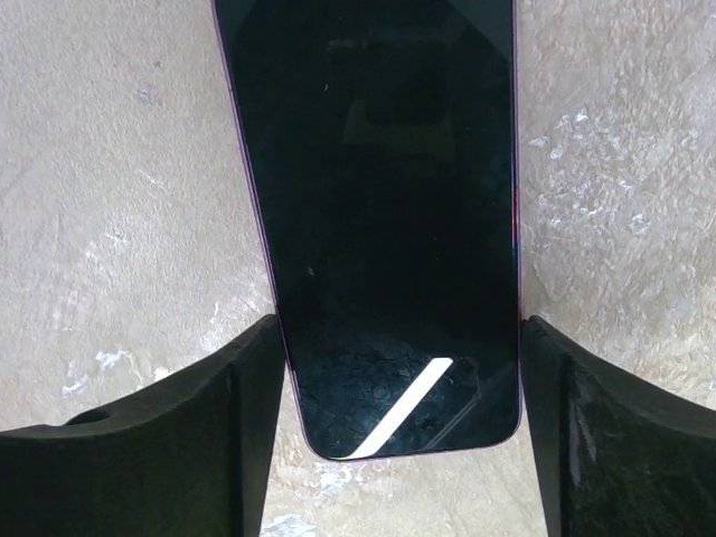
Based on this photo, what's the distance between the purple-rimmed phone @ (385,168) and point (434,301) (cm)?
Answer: 4.0 cm
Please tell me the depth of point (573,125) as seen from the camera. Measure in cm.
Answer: 12.7 cm
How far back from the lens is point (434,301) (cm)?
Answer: 13.8 cm
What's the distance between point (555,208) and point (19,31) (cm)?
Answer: 14.6 cm
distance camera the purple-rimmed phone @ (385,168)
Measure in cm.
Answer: 12.6 cm
